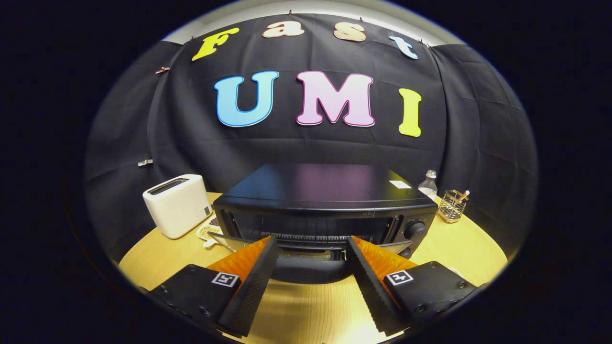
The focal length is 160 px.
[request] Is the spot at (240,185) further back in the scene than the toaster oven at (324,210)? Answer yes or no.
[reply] Yes
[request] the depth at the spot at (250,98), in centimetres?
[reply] 59.2 cm
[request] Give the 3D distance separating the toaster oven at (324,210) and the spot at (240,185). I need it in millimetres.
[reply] 159 mm
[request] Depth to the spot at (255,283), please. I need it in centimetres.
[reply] 7.3 cm
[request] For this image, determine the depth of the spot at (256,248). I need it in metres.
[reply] 0.119 m
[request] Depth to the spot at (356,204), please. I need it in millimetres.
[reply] 189 mm
